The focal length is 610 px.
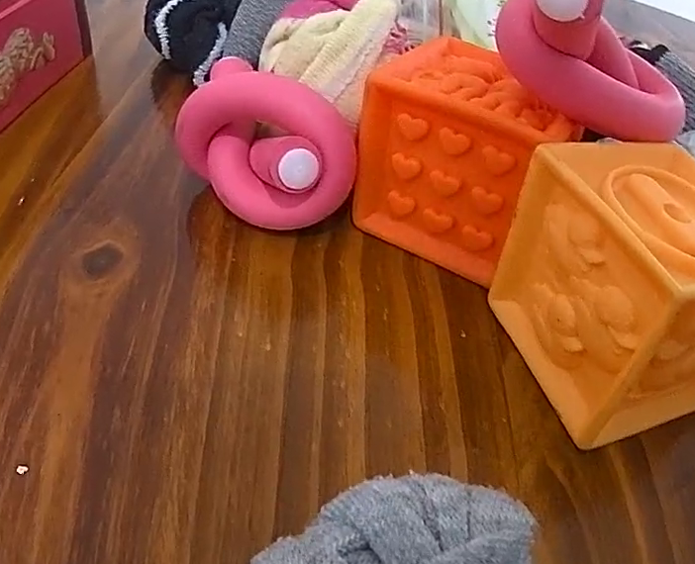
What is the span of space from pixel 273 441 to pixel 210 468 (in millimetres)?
16

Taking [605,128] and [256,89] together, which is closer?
[605,128]

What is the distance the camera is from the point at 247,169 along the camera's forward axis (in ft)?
0.602

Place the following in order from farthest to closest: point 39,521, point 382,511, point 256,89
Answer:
point 256,89
point 39,521
point 382,511

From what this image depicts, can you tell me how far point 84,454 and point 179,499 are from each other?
26 mm

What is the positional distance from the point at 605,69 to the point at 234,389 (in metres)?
0.134

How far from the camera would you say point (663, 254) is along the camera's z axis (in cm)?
11.6

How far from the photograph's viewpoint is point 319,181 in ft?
0.562

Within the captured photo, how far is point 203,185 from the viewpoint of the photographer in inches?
8.20

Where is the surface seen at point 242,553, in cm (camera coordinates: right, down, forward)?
(-2.1, 5.5, 11.4)

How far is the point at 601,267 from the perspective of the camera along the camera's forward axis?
0.424 ft

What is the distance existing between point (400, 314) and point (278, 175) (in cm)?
5.1

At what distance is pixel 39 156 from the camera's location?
222mm

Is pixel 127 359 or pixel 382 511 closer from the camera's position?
pixel 382 511

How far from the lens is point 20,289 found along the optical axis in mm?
165

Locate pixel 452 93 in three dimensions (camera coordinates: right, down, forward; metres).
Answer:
(0.029, -0.052, 0.160)

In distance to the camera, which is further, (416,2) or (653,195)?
(416,2)

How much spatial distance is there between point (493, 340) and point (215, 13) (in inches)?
8.02

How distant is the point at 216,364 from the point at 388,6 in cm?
12.4

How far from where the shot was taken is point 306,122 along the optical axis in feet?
0.544

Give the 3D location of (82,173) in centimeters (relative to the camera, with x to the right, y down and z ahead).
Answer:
(-9.8, -4.4, 21.2)

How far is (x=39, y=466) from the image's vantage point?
123 mm

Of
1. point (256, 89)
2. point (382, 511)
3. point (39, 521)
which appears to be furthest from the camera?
point (256, 89)
